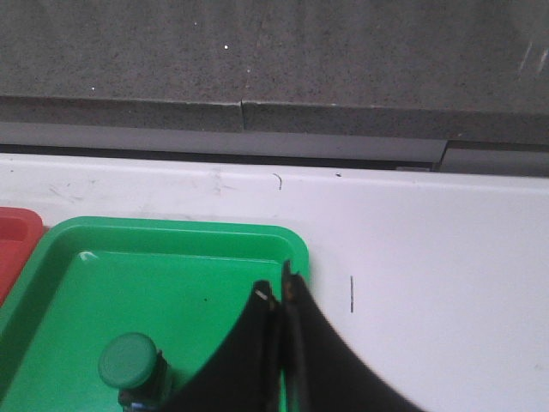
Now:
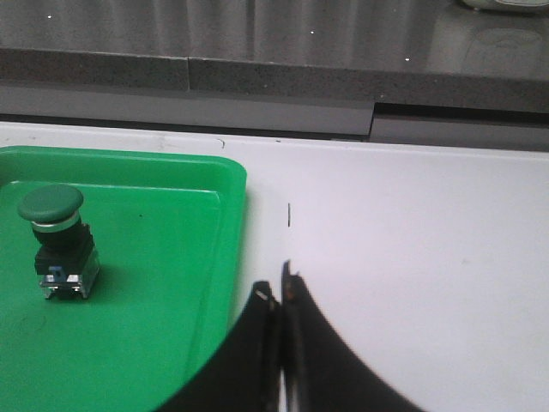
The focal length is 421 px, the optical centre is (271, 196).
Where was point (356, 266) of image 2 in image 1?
[424, 373]
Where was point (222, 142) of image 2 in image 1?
[279, 180]
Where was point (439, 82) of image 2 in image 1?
[530, 121]
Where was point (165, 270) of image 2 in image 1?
hidden
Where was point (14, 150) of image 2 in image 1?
[79, 223]
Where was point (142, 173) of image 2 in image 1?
[203, 245]
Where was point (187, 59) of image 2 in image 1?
[240, 104]
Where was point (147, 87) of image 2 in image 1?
[200, 128]
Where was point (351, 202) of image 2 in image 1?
[418, 274]
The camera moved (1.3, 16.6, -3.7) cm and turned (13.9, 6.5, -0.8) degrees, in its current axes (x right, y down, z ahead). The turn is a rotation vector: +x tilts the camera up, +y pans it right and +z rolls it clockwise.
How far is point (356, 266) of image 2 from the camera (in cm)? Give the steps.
Same point in image 1: (424, 373)
Lens distortion: small
Without the rotation = (424, 373) rotated by (-13.9, -6.5, 0.8) degrees = (386, 502)
Shift in y = 502 - 266 = 236 px
Pixels from centre = 502 - 196 = 306 px
Depth = (focal length * move down - pixels from centre * move ahead) / shift = (421 * 16.6 - 306 * (-3.7)) / 236 = (6988.6 - (-1132.2)) / 236 = 8120.8 / 236 = 34.4 cm
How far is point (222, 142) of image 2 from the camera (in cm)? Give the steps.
Same point in image 1: (279, 180)
Lens distortion: small
Without the rotation = (279, 180) rotated by (-13.9, -6.5, 0.8) degrees = (230, 283)
Shift in y = 283 - 142 = 141 px
Pixels from centre = 283 - 196 = 87 px
Depth = (focal length * move down - pixels from centre * move ahead) / shift = (421 * 16.6 - 87 * (-3.7)) / 141 = (6988.6 - (-321.9)) / 141 = 7310.5 / 141 = 51.8 cm
